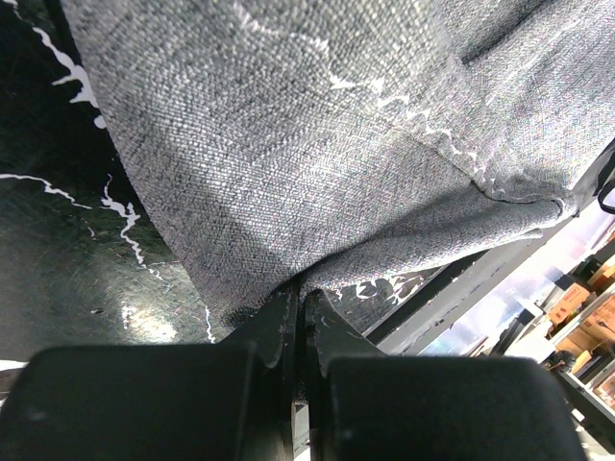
Operator: How far apart, point to point, are the spot at pixel 350,196 and the spot at pixel 576,319? I need it in cm.
Robot: 318.3 cm.
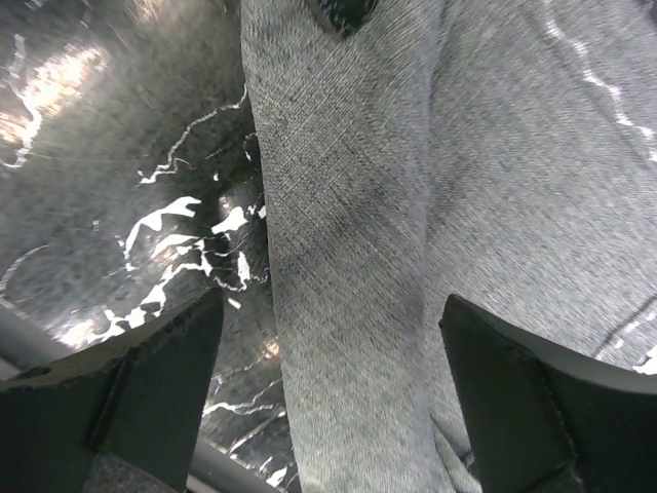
Operator: How far apart, point to point, are the spot at pixel 473,259 and the spot at pixel 297,109? I need it in cm.
Robot: 9.8 cm.
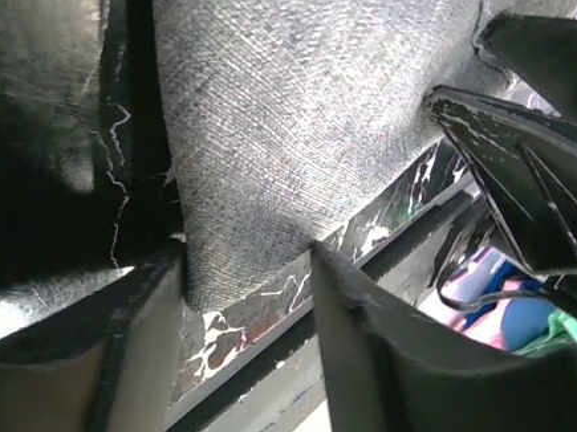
Operator: How far apart, point to point, are the spot at pixel 467,257 and the spot at pixel 145,100? I need it in cm.
Robot: 42.0 cm.
